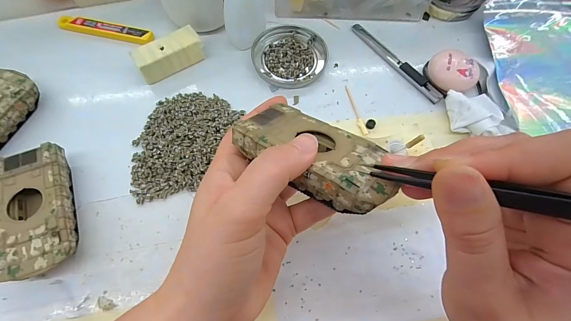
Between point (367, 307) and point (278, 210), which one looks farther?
point (367, 307)

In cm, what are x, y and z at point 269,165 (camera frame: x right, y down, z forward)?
(-0.7, 0.3, 12.7)

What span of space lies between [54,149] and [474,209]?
0.285m

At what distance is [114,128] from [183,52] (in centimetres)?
9.9

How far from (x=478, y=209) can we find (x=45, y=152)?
0.947 feet

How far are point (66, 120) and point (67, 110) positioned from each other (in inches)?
0.45

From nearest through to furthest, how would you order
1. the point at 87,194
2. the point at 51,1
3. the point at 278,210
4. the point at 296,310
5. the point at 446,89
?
the point at 278,210 → the point at 296,310 → the point at 87,194 → the point at 446,89 → the point at 51,1

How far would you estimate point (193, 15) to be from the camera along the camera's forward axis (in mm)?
287

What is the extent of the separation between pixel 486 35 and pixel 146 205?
1.299ft

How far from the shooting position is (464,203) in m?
0.100

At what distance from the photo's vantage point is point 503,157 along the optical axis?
9.8 centimetres

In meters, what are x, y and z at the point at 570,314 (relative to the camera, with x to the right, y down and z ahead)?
(0.099, 0.054, 0.097)

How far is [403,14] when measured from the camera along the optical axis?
335 millimetres

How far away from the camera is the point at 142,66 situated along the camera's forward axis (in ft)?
0.853

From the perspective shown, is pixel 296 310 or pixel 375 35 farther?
pixel 375 35

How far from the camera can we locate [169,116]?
0.856 ft

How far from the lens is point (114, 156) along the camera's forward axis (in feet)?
0.813

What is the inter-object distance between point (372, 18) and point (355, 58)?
0.235 feet

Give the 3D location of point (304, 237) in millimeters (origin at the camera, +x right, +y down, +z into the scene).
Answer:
(16, 64, 229)

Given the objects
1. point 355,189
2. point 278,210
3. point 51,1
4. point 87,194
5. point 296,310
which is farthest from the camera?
point 51,1

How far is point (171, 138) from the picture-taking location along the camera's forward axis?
25.1 cm

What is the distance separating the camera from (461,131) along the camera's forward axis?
270 millimetres

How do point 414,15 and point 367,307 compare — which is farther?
point 414,15
